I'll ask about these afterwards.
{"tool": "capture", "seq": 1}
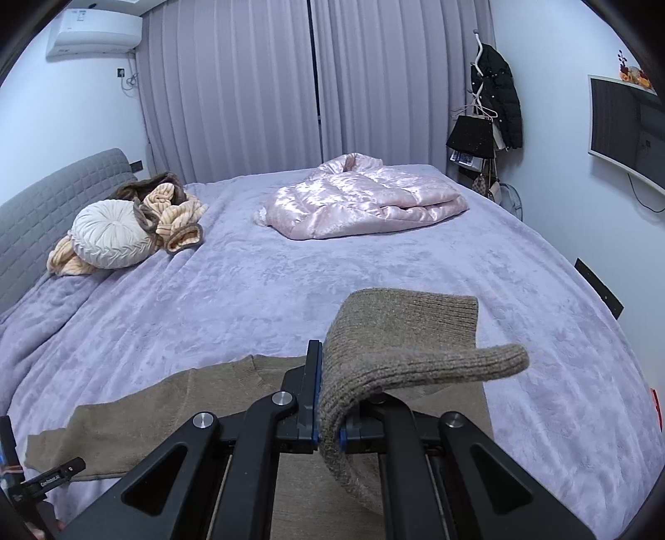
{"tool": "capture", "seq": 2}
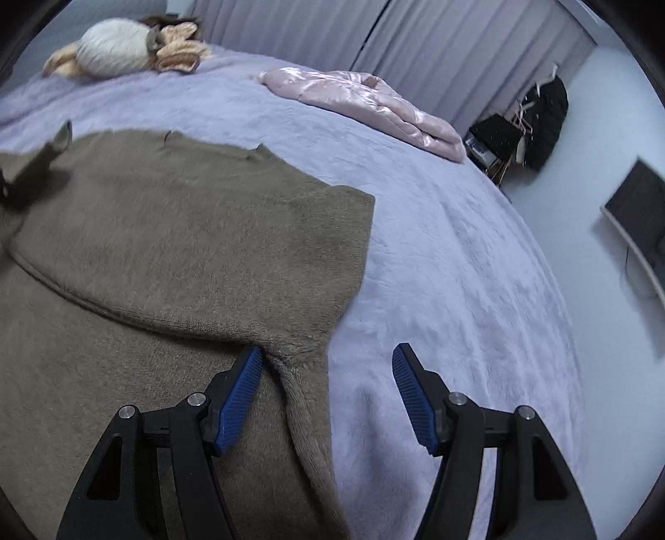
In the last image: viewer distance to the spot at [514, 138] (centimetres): 107.4
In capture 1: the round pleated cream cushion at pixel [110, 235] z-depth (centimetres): 59.0
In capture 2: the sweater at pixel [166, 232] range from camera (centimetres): 14.9
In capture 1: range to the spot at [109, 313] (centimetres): 48.5
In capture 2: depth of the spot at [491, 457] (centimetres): 12.8
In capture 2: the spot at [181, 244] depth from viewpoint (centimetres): 14.8
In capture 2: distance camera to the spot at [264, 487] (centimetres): 8.8
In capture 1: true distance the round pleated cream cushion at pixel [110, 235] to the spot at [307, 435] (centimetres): 88.2
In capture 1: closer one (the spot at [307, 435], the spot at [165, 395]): spot at [307, 435]
